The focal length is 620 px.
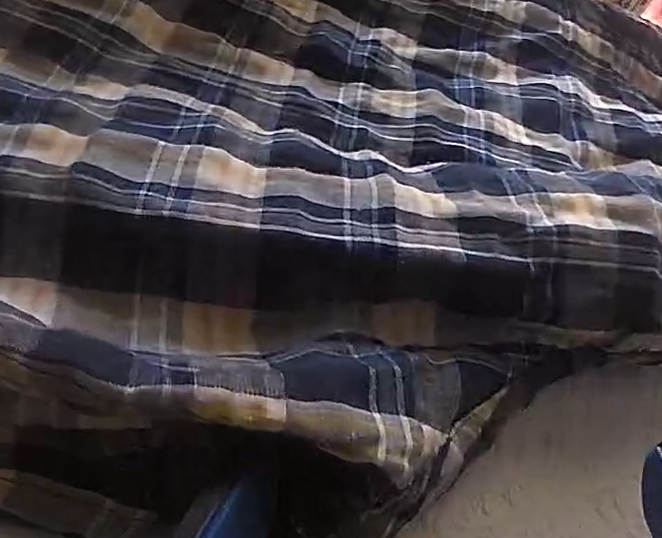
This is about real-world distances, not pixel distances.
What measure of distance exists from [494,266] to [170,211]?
72mm

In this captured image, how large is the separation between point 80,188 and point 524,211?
0.10 meters

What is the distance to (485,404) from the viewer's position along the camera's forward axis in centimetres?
14.1

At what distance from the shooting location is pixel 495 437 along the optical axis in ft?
0.51

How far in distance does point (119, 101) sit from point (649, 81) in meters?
0.25

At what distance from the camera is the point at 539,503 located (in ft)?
0.48

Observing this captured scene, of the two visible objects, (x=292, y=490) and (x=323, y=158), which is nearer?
(x=292, y=490)

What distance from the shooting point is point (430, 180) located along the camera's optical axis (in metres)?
0.16

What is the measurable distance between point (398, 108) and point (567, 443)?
11.2 centimetres

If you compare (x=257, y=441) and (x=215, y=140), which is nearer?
(x=257, y=441)

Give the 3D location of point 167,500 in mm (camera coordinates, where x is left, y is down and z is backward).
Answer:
(32, 42, -107)

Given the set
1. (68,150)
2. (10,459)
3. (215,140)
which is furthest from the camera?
(215,140)

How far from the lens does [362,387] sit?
0.370 feet

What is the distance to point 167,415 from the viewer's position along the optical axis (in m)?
0.10

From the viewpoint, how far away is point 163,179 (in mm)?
124

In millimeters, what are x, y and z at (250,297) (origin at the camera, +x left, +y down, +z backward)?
(16, 6, -123)

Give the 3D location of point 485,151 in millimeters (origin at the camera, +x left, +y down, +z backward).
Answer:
(-44, -35, -174)

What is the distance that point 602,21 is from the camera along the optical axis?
0.894 ft

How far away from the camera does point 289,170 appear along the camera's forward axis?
0.14 meters

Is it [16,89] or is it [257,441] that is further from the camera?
[16,89]

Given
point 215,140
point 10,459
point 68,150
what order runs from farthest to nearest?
point 215,140 > point 68,150 > point 10,459

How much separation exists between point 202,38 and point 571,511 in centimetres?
17.9

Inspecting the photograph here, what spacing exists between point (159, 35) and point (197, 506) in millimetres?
145
